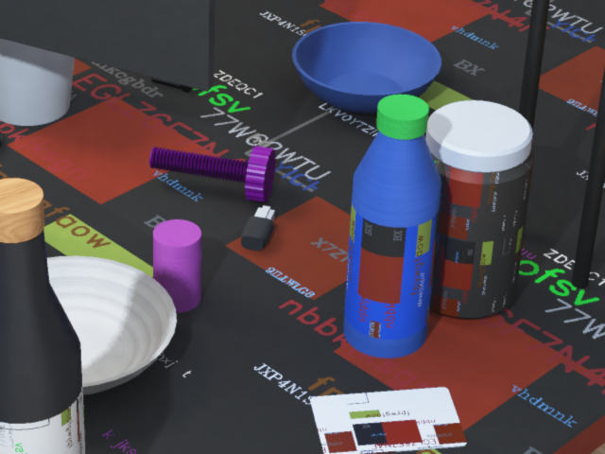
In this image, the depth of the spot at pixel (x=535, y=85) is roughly 118 centimetres.
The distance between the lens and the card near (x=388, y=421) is 108 centimetres.
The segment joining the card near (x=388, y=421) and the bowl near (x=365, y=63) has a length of 42 centimetres.
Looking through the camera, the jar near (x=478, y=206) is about 111 centimetres away.
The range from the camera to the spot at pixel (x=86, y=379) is 110 centimetres.
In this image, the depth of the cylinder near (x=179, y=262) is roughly 114 centimetres.
